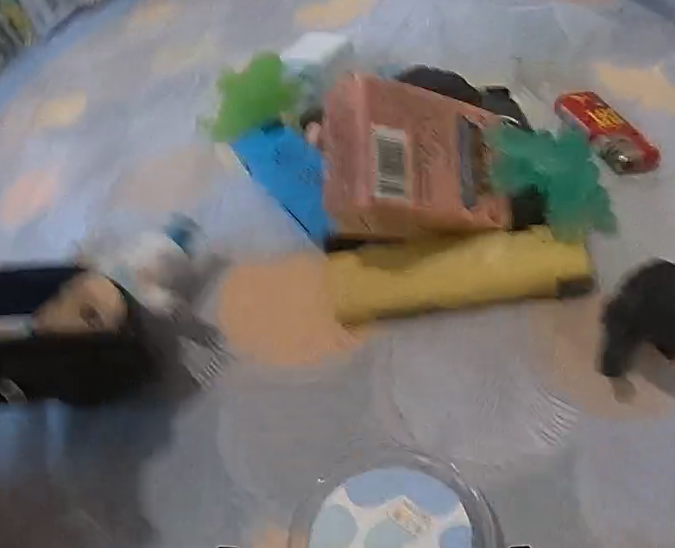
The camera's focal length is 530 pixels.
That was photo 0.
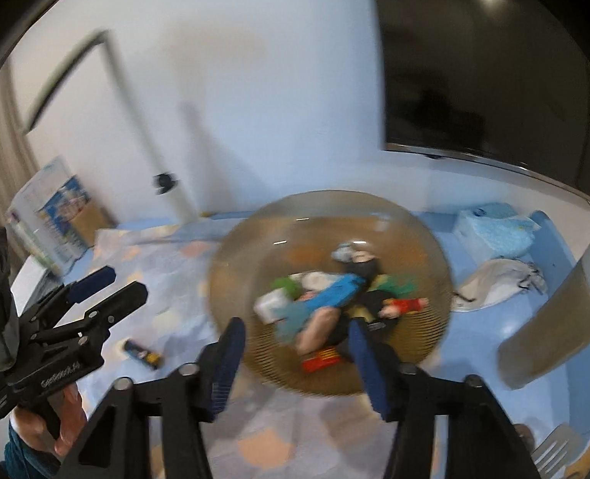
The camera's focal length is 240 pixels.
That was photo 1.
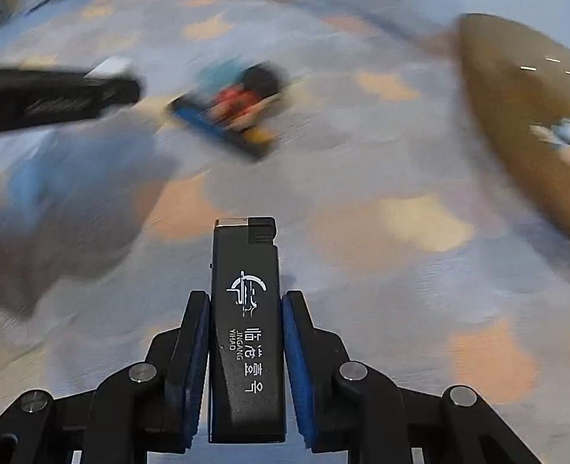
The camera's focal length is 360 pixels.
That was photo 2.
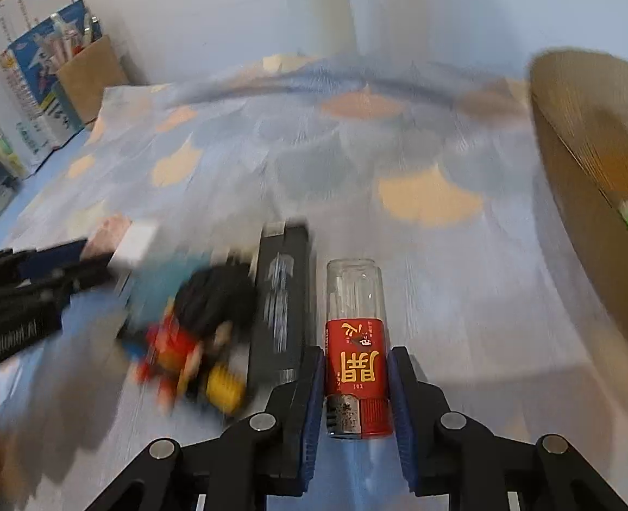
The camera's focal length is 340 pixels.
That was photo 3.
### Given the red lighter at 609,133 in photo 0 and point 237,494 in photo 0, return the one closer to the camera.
Point 237,494 in photo 0.

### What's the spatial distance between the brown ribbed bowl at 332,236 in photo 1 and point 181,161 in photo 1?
Around 0.320 m.

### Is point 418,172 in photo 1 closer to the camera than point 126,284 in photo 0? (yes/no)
No.

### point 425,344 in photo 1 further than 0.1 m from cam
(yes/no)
Yes.

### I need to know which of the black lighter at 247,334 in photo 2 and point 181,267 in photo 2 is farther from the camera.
Point 181,267 in photo 2.

